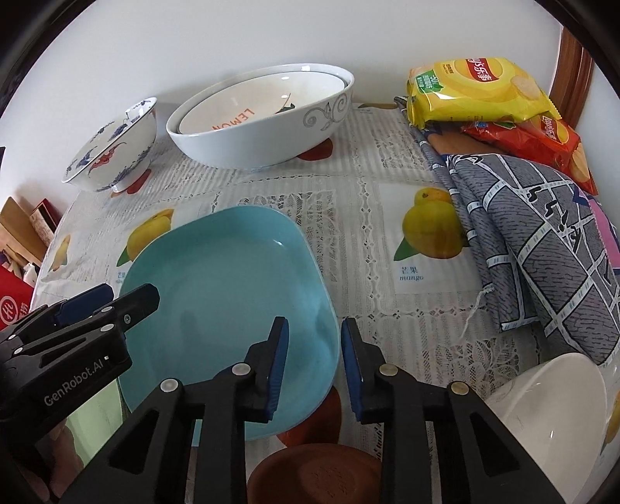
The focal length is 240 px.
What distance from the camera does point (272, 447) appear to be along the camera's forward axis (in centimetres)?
10.6

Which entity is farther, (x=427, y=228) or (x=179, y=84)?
(x=179, y=84)

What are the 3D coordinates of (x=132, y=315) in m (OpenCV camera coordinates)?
(-0.103, 0.029, 0.103)

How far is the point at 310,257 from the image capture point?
0.133 metres

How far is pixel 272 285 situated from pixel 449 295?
0.117 meters

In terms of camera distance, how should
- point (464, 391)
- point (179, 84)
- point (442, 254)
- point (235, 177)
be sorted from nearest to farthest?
point (464, 391) < point (442, 254) < point (235, 177) < point (179, 84)

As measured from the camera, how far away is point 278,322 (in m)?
0.109

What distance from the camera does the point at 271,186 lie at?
198 millimetres

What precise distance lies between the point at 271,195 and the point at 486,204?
0.539ft

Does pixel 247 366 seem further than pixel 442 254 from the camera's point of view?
No

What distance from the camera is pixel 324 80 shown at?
0.214 meters

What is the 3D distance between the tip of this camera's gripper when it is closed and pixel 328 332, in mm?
11

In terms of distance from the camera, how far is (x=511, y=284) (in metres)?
0.111

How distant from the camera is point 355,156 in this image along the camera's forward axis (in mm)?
215

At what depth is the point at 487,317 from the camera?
12.8 cm

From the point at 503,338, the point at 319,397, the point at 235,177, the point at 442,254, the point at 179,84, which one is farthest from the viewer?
the point at 179,84

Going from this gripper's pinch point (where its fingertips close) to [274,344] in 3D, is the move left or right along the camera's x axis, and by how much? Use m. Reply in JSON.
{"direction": "left", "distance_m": 0.018}

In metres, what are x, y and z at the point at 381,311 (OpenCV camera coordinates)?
(0.040, 0.028, 0.140)

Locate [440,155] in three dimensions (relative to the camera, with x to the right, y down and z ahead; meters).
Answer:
(0.125, -0.109, 0.197)

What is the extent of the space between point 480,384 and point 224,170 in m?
0.288

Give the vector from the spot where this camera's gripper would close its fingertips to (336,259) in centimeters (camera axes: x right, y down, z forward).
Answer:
(1.3, -4.0, 3.1)

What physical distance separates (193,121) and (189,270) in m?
0.179

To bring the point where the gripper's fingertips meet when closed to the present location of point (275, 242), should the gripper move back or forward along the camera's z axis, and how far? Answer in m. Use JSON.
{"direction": "forward", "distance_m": 0.034}

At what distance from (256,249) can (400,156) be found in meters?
0.166

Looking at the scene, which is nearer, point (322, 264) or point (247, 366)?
point (247, 366)

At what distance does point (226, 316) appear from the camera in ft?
0.478
